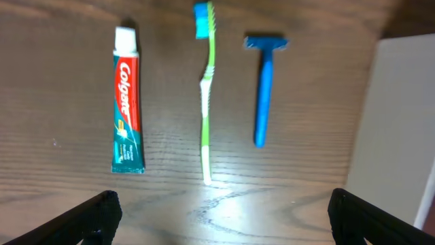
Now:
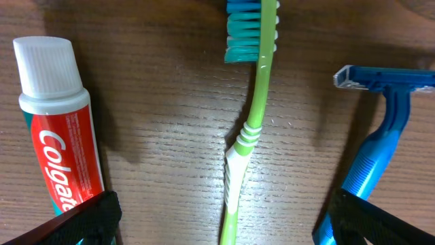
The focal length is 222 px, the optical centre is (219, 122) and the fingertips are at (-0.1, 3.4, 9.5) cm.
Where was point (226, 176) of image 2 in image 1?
[199, 92]
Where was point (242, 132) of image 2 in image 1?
[206, 70]
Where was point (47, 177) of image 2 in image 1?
[118, 89]
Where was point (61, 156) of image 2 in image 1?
[127, 78]
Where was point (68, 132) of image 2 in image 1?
[132, 66]
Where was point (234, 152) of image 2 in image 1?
[203, 79]
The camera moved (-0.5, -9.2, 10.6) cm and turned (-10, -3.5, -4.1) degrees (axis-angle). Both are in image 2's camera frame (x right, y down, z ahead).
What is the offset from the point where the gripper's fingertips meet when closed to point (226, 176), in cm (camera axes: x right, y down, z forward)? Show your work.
Same point in image 1: (199, 92)
Lens distortion: small
Without the rotation = (199, 92) rotated by (10, 3.5, 4.1) degrees = (216, 50)
Disparity in y = 50 - 176 = -126 px
Pixels from centre = 50 - 122 = -72 px
Depth = (focal length * move down - pixels from centre * move ahead) / disparity = (222 * (-9.2) - (-72) * 10.6) / (-126) = (-2042.4 - (-763.2)) / (-126) = -1279.2 / (-126) = 10.2 cm
Right of the camera = (x - centre x) * depth / focal length = (226 - 219) * 10.2 / 222 = 0.3 cm
Down from the camera = (y - centre y) * depth / focal length = (176 - 122) * 10.2 / 222 = 2.5 cm
From the fingertips = (right, down, depth) - fingertips = (0.3, 2.5, 10.2) - (-0.1, 3.4, 9.5) = (0.4, -0.9, 0.7) cm
Is that point where the fingertips would close? maybe
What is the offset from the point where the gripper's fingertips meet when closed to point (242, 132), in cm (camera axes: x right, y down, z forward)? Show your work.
Same point in image 1: (206, 70)
Lens distortion: small
Without the rotation = (206, 70) rotated by (10, 3.5, 4.1) degrees = (225, 27)
Disparity in y = 27 - 132 = -105 px
Pixels from centre = 27 - 122 = -95 px
Depth = (focal length * move down - pixels from centre * move ahead) / disparity = (222 * (-9.2) - (-95) * 10.6) / (-105) = (-2042.4 - (-1007)) / (-105) = -1035.4 / (-105) = 9.9 cm
Right of the camera = (x - centre x) * depth / focal length = (242 - 219) * 9.9 / 222 = 1.0 cm
Down from the camera = (y - centre y) * depth / focal length = (132 - 122) * 9.9 / 222 = 0.4 cm
From the fingertips = (right, down, depth) - fingertips = (1.0, 0.4, 9.9) - (-0.1, 3.4, 9.5) = (1.1, -3.0, 0.4) cm
Is that point where the fingertips would close? no
